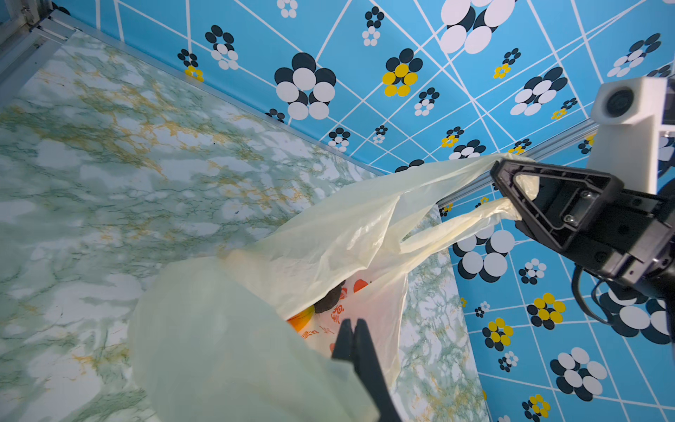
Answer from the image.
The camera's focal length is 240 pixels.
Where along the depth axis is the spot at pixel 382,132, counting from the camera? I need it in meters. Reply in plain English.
Measured from the camera, the spot at pixel 382,132 is 0.725 m away.
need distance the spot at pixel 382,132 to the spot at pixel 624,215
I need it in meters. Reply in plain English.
The estimated distance from the spot at pixel 624,215 to the spot at pixel 382,132 is 0.593 m.
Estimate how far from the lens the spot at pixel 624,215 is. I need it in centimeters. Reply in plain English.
The camera is separated from the spot at pixel 624,215 by 17.8 cm.
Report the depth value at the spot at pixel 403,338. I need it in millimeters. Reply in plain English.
The camera sees the spot at pixel 403,338 at a depth of 618 mm.
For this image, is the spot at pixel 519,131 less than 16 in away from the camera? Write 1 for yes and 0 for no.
0
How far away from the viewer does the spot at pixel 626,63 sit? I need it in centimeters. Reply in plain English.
Relative to the camera, the spot at pixel 626,63 sits at a depth of 57.7 cm.
